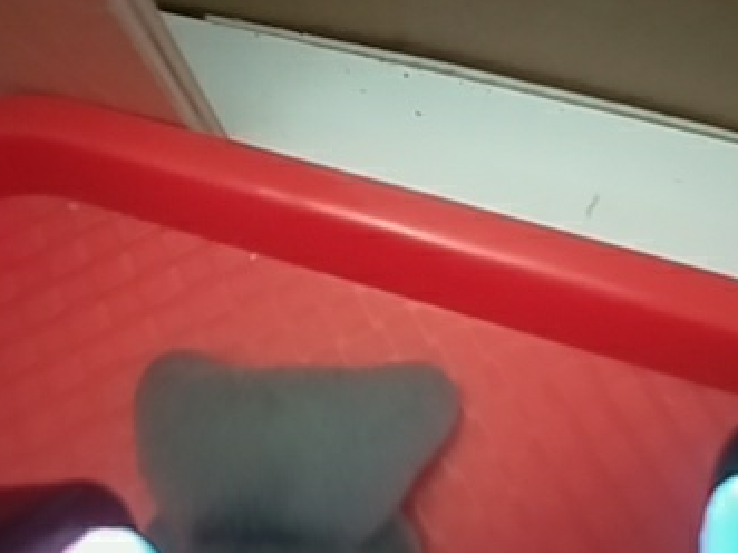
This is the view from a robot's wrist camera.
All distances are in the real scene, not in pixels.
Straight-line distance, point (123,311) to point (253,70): 6.4 cm.
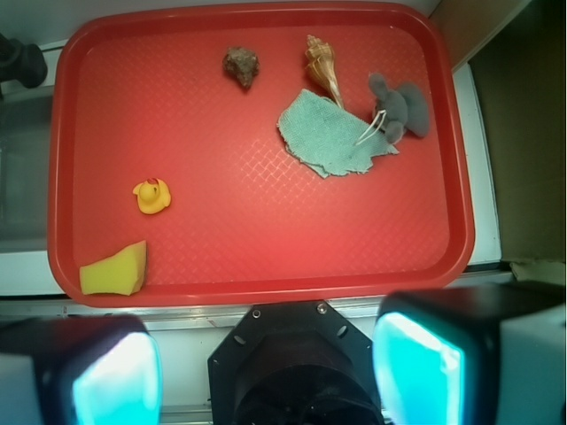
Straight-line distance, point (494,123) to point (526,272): 15.9 cm.
